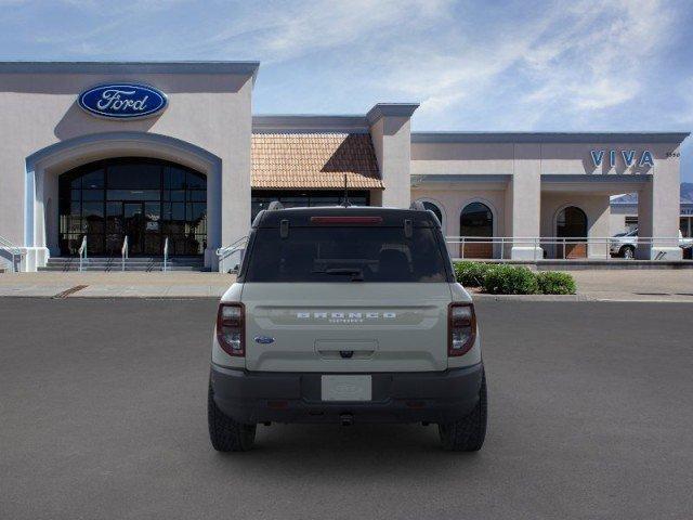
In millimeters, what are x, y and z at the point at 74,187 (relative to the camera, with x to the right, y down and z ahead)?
(-11834, -3129, 31062)

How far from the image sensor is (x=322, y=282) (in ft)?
15.6

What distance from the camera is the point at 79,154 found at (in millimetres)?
27438

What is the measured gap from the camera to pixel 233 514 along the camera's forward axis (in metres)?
4.06

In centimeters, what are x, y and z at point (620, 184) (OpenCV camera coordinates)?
(1286, -353, 3350)

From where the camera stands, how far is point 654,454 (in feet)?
17.1

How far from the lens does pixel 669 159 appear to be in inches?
1300

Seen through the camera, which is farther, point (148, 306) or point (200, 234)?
point (200, 234)

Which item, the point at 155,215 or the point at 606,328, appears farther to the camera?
the point at 155,215

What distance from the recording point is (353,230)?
5023 mm

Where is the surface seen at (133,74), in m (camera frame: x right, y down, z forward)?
(-7.97, -6.95, 26.77)

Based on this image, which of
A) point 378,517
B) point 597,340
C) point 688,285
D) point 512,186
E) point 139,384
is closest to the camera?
point 378,517

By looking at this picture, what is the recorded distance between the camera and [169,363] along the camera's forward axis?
29.3 ft

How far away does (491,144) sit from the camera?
32719 millimetres

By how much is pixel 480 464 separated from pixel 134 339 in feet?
24.2

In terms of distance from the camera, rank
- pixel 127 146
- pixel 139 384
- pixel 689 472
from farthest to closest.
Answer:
pixel 127 146, pixel 139 384, pixel 689 472

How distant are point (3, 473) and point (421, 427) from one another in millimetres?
3162

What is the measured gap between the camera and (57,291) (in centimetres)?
1889

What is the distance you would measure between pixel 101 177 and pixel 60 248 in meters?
3.58

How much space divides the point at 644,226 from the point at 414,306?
33.1 meters

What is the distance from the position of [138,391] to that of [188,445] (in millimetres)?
2150

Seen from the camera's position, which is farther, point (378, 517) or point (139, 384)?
point (139, 384)

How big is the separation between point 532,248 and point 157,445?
29122 millimetres
